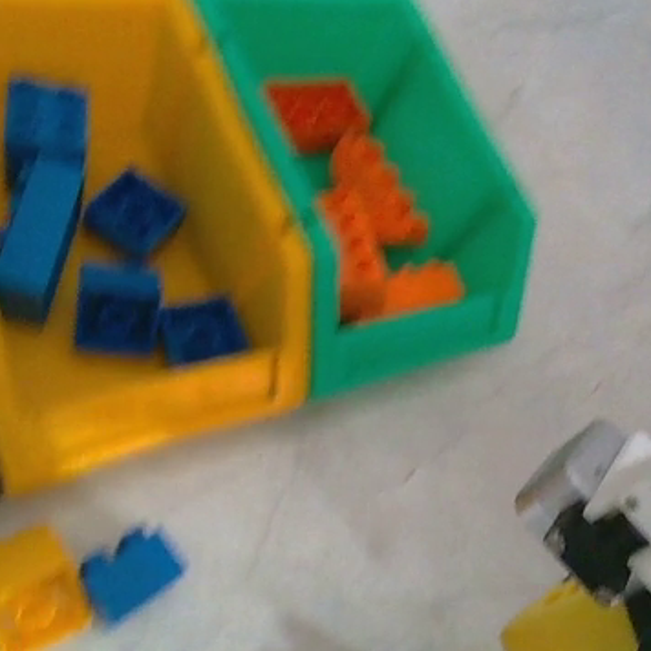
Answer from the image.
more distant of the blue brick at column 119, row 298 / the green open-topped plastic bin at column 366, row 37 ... green open-topped plastic bin
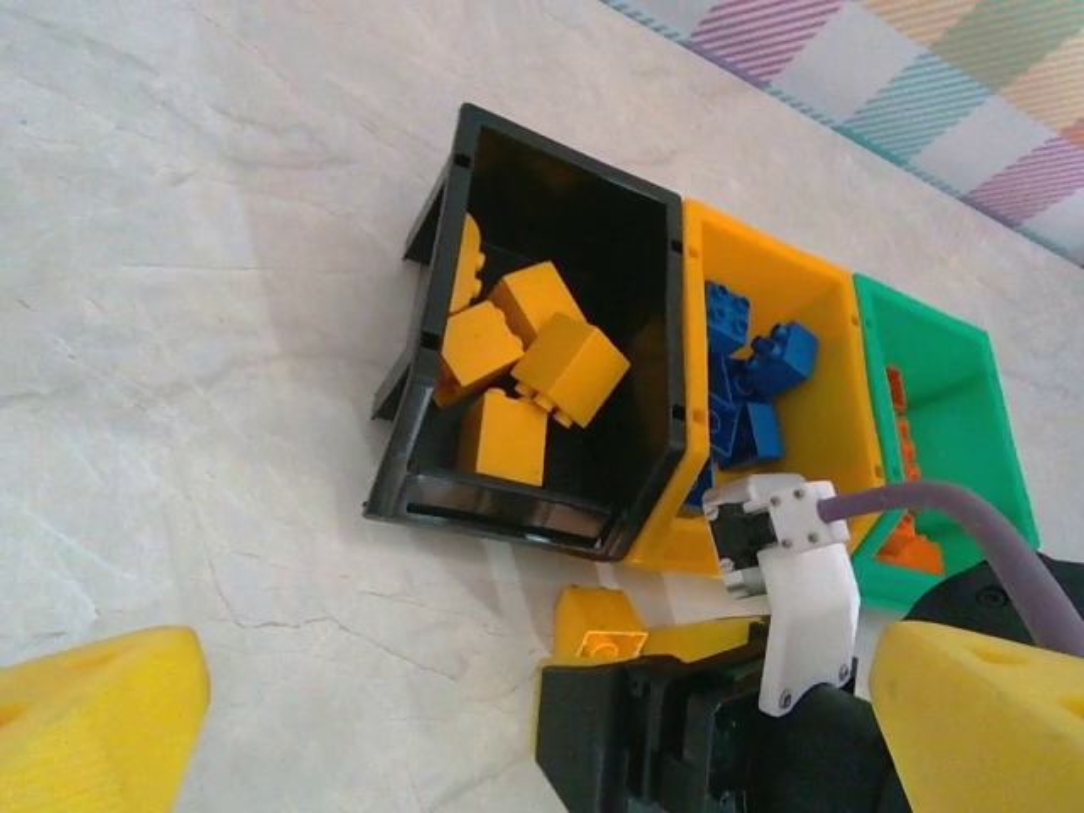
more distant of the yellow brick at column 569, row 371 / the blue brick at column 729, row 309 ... blue brick
